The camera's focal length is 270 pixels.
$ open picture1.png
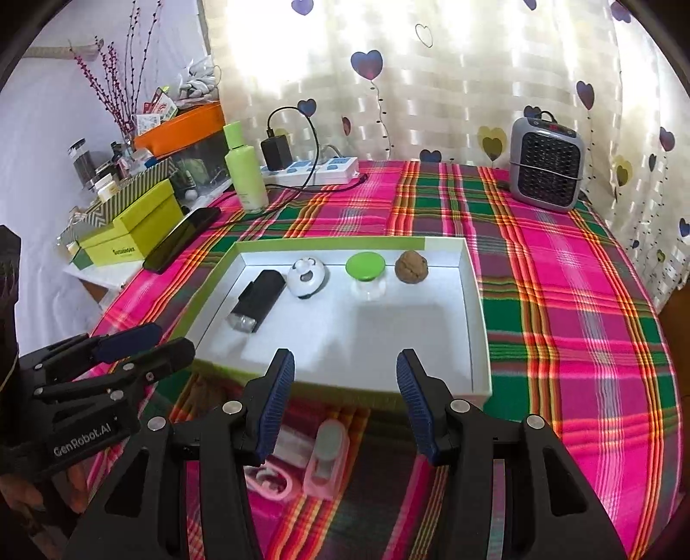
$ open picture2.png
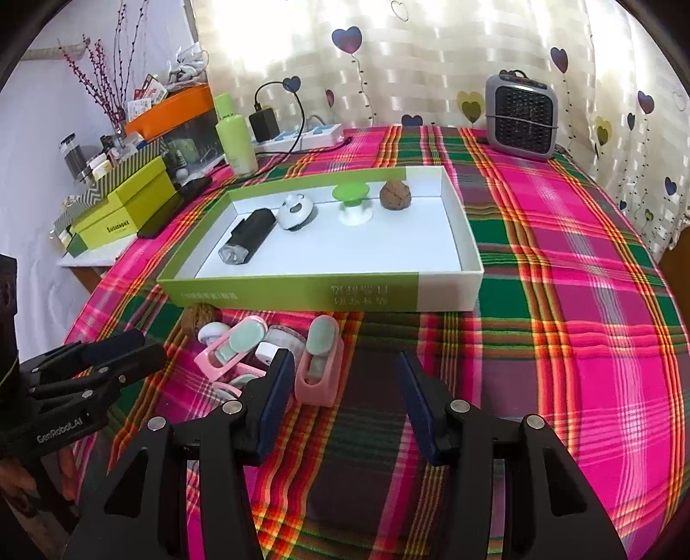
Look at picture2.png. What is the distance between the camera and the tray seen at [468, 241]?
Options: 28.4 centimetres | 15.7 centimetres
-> 15.7 centimetres
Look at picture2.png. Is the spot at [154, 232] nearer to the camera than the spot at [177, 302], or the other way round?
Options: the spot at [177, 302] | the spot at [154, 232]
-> the spot at [177, 302]
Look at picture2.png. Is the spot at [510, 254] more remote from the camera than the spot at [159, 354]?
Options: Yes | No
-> Yes
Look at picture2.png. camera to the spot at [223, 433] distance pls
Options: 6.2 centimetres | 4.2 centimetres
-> 6.2 centimetres
